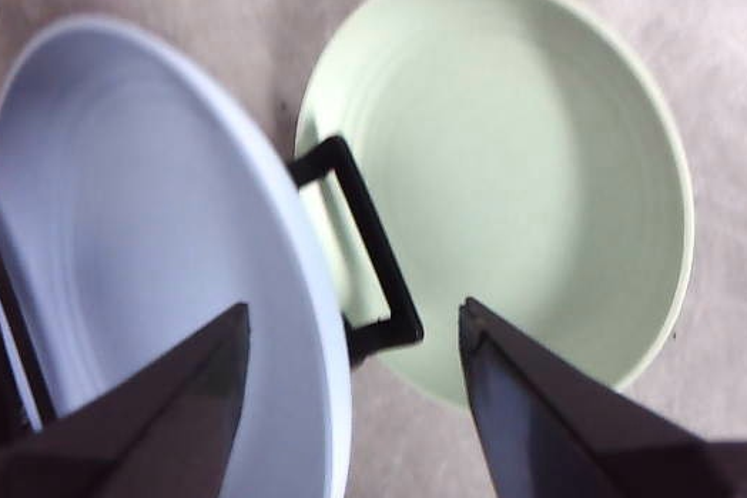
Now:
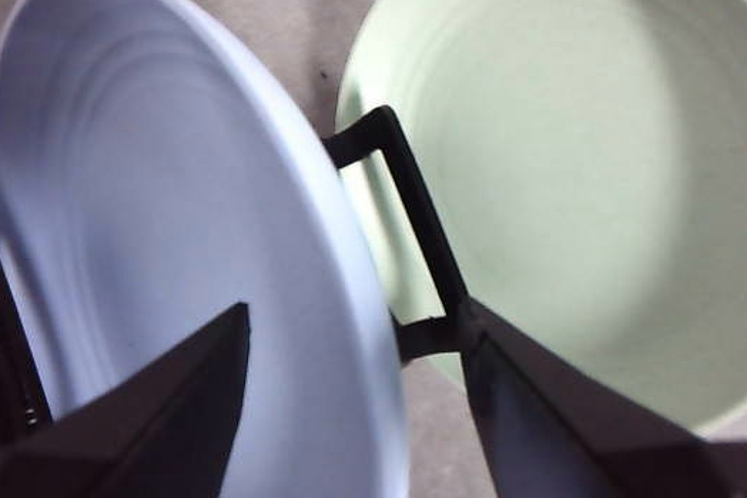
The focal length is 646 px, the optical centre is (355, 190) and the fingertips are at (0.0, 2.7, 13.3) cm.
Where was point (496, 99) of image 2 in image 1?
[432, 128]
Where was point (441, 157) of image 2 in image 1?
[386, 179]
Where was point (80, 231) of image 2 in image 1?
[70, 247]
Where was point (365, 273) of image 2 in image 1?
[325, 281]
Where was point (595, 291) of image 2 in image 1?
[515, 289]
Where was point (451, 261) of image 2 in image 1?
[395, 268]
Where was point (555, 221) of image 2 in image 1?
[481, 231]
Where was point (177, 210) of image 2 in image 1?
[160, 223]
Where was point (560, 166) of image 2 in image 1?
[485, 184]
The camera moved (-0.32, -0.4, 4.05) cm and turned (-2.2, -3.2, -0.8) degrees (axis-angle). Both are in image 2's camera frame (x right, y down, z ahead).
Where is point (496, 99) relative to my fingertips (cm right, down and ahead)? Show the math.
Match in image 1: (432, 128)
Lens distortion: small
Without the rotation = (432, 128) rotated by (2.2, 3.2, 0.8) degrees = (470, 104)
Parallax in x = 470 - 496 = -26 px
Pixels from centre = 470 - 355 = 115 px
Depth = (focal length · move right - pixels from centre · move ahead) / parallax = (646 · (-0.32) - 115 · 4.05) / (-26) = (-206.72 - 465.75) / (-26) = -672.47 / (-26) = 25.9 cm
Right of the camera = (x - centre x) · depth / focal length = (496 - 355) · 25.9 / 646 = 5.7 cm
Down from the camera = (y - centre y) · depth / focal length = (99 - 190) · 25.9 / 646 = -3.6 cm
Offset = (right, down, depth) - fingertips = (5.7, -3.6, 25.9) - (0.0, 2.7, 13.3) = (5.7, -6.3, 12.6) cm
If I closed now, would that point be between the fingertips? no
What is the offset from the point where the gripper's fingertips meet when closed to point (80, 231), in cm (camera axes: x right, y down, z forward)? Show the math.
Match in image 1: (70, 247)
Lens distortion: small
Without the rotation = (70, 247) rotated by (2.2, 3.2, 0.8) degrees = (112, 217)
Parallax in x = 112 - 80 = 32 px
Pixels from centre = 112 - 355 = -243 px
Depth = (focal length · move right - pixels from centre · move ahead) / parallax = (646 · (-0.32) - (-243) · 4.05) / 32 = (-206.72 - (-984.15)) / 32 = 777.43 / 32 = 24.3 cm
Right of the camera = (x - centre x) · depth / focal length = (80 - 355) · 24.3 / 646 = -10.3 cm
Down from the camera = (y - centre y) · depth / focal length = (231 - 190) · 24.3 / 646 = 1.5 cm
Offset = (right, down, depth) - fingertips = (-10.3, 1.5, 24.3) - (0.0, 2.7, 13.3) = (-10.3, -1.2, 11.0) cm
If I closed now, would that point be between the fingertips? no
